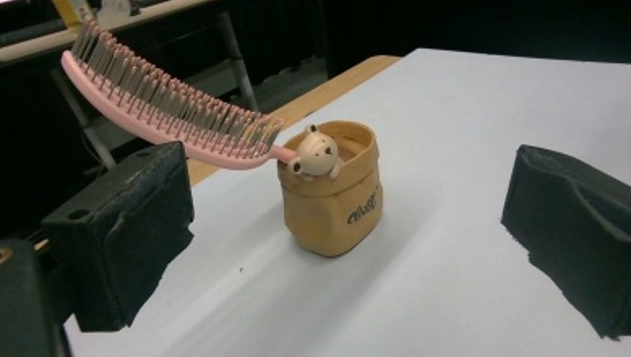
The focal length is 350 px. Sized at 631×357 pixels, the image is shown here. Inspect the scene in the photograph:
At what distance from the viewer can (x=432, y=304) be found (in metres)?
0.228

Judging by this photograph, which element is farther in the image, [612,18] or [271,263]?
[612,18]

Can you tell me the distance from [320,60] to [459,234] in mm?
2471

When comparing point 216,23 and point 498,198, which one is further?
point 216,23

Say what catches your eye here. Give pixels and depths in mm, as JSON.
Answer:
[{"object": "hairbrush", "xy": [163, 101], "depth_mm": 175}, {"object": "cup", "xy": [333, 192], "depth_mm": 240}]

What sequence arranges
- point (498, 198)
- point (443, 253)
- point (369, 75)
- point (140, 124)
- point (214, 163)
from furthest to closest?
1. point (369, 75)
2. point (498, 198)
3. point (443, 253)
4. point (214, 163)
5. point (140, 124)

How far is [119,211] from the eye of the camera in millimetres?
69

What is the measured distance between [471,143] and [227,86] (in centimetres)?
164.2

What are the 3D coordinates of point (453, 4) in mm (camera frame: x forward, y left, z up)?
(1073, -429, 543)

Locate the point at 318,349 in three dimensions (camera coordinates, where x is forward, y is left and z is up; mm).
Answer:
(218, -2, -106)

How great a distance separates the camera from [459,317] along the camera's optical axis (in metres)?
0.218

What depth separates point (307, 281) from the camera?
26.1cm

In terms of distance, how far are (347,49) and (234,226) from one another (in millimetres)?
1343

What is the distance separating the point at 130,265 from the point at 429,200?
27.3cm

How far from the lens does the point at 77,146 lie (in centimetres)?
141.8

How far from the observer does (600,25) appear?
2.530 ft

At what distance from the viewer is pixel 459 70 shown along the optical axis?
1.706 feet

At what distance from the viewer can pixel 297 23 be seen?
2.378 meters
